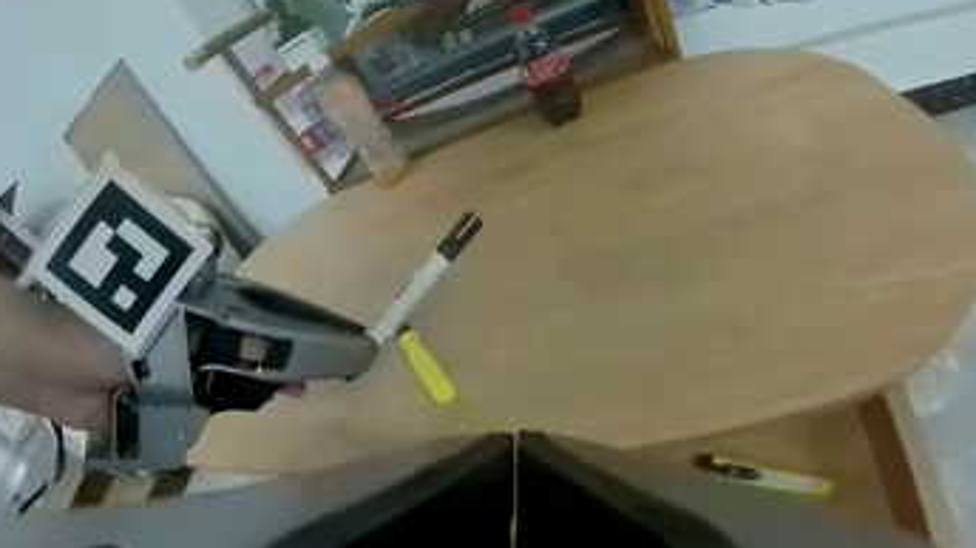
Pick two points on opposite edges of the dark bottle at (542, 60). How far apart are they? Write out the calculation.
True size ≈ 15.8 cm
Opposite edges: (523, 4), (563, 122)
Size in pixels = √((563 − 523)² + (122 − 4)²) = 125 px
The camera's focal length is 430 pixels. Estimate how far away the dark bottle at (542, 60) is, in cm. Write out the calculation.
Depth = focal length × true size ÷ size in pixels = 430 × 15.8 ÷ 125 = 54.4 cm
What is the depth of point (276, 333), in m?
0.216
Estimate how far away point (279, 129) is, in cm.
72.0
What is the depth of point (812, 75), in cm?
41.1
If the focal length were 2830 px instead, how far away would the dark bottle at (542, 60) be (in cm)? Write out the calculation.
Depth = focal length × true size ÷ size in pixels = 2830 × 15.8 ÷ 125 = 357.7 cm
